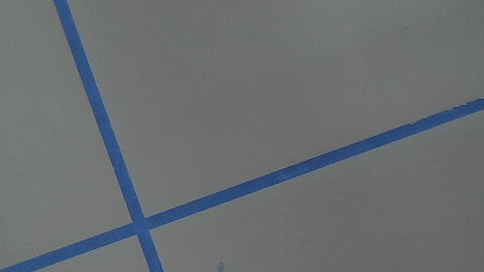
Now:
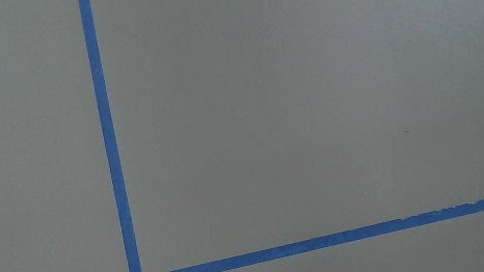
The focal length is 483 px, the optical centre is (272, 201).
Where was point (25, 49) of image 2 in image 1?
out of view
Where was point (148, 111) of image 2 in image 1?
[123, 39]
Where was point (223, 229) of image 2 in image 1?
[223, 158]
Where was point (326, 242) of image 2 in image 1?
[333, 158]
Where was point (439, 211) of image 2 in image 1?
[450, 110]
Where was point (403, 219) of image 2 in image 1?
[412, 124]
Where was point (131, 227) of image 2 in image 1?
[124, 167]
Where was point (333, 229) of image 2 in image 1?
[340, 144]
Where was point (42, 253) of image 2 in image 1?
[33, 206]
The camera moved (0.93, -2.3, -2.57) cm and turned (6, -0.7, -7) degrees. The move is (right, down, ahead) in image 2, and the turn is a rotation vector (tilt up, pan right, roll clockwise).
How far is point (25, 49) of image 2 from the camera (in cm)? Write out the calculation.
In image 1: out of view, so can't triangulate
Estimated depth ≈ 43.5 cm
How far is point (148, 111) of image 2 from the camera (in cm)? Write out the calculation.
In image 1: (123, 39)
Lens distortion: small
With the camera's turn undone = (123, 39) rotated by (-6, 0.7, 7) degrees = (151, 78)
Parallax in y = 78 − 111 = -33 px
Pixels from centre = 78 − 201 = -123 px
Depth = (focal length × move down − pixels from centre × move ahead) / parallax = (483 × (-2.3) − (-123) × (-2.57)) / (-33) = (-1110.9 − 316.11) / (-33) = -1427.01 / (-33) = 43.2 cm
